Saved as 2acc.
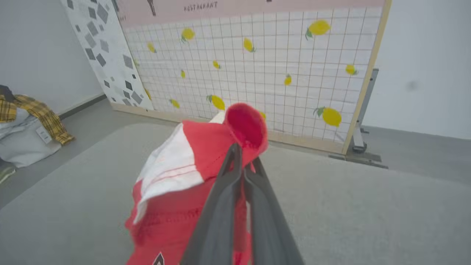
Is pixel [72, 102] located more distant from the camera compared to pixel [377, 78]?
yes
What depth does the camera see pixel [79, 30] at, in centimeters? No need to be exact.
roughly 117 cm
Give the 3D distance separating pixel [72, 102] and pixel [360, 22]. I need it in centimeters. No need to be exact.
roughly 215 cm
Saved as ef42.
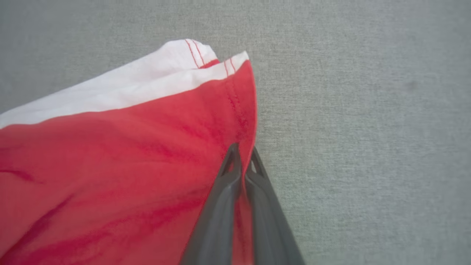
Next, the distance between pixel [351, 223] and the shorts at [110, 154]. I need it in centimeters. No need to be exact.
roughly 18 cm
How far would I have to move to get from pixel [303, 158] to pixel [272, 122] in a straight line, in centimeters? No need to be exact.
roughly 3 cm
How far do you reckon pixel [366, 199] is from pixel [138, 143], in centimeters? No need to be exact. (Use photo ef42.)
roughly 17 cm
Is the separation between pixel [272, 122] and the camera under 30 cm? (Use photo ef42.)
yes
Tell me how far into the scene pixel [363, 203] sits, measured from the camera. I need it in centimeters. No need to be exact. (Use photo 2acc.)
roughly 29 cm
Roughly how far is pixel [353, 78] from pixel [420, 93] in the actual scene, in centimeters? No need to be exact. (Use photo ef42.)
roughly 6 cm
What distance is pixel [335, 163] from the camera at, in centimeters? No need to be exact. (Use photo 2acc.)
roughly 37 cm
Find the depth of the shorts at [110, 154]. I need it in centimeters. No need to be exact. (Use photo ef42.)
roughly 13 cm
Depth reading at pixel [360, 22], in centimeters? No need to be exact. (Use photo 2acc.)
roughly 58 cm
